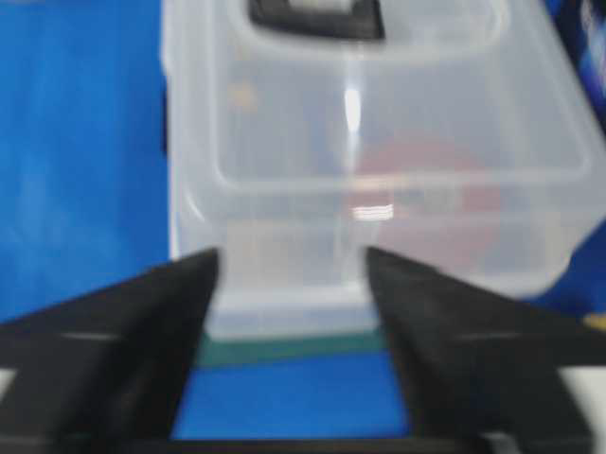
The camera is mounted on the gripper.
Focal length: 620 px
### What's farther from the viewpoint: the spot at pixel (297, 426) or the spot at pixel (146, 427)?
[A] the spot at pixel (297, 426)
[B] the spot at pixel (146, 427)
[A]

### What depth would a depth sensor at the camera report for the spot at pixel (157, 272)?
[A] 417 mm
[B] 231 mm
[C] 128 mm
[D] 71 mm
[C]

### Calculate the distance from the spot at pixel (434, 103) to the spot at pixel (358, 422).
[A] 354 mm
[B] 578 mm
[C] 216 mm
[C]

### depth of the spot at pixel (423, 271)
[A] 71 mm
[B] 226 mm
[C] 127 mm
[C]

### Need the farther of the spot at pixel (434, 103) and the spot at pixel (358, 422) from the camera.
[A] the spot at pixel (434, 103)
[B] the spot at pixel (358, 422)
[A]

### The spot at pixel (479, 274) is how far from the camera?
[A] 512 mm
[B] 177 mm
[C] 301 mm
[D] 873 mm
[C]

### In the actual world, the spot at pixel (297, 426) is how far from the spot at pixel (423, 271)?
[A] 210 mm
[B] 100 mm
[A]

### How far apart, point to point, are the spot at pixel (146, 427) and the spot at pixel (157, 272)?
[A] 31 mm
[B] 14 mm
[C] 7 mm
[D] 3 mm
[A]

